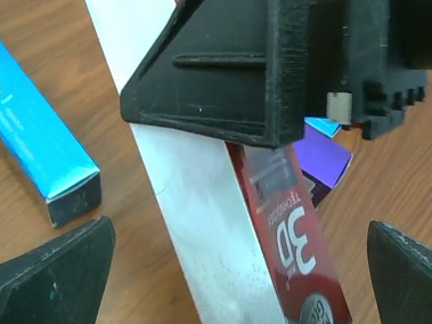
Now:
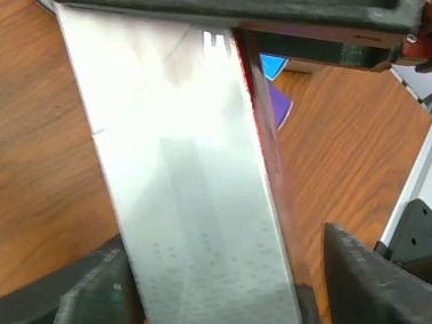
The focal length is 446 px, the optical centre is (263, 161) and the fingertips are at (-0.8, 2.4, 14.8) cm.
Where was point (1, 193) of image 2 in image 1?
[123, 250]
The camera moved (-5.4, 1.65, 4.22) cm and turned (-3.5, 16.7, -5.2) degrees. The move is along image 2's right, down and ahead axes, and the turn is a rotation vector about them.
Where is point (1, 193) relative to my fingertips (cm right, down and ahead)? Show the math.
Match in image 1: (123, 250)
Lens distortion: small
Without the rotation = (123, 250) rotated by (3.5, -16.7, 5.2) degrees = (-45, 212)
Disparity in x = -45 - 1 = -46 px
Pixels from centre = -45 - 263 = -308 px
Depth = (focal length * move right - pixels from centre * move ahead) / disparity = (446 * (-5.4) - (-308) * 4.22) / (-46) = (-2408.4 - (-1299.76)) / (-46) = -1108.64 / (-46) = 24.1 cm
Right of the camera: about -14.3 cm
Down from the camera: about 1.8 cm
From the fingertips = (right, down, depth) - fingertips = (-14.3, 1.8, 24.1) - (-0.8, 2.4, 14.8) = (-13.5, -0.6, 9.3) cm
Would closing now pinch that exact spot? no
